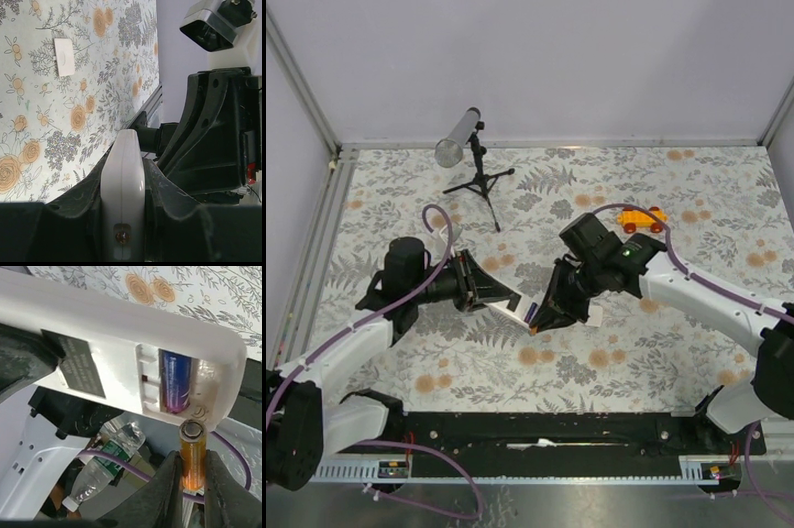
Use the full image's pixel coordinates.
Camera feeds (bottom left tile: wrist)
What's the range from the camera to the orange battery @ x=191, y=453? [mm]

about 124 mm

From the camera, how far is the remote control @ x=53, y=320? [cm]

about 11.8 cm

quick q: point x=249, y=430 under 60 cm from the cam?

yes

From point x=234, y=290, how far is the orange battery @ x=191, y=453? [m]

about 0.199 m

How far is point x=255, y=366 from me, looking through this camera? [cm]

about 32.8 cm

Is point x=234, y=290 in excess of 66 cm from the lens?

no

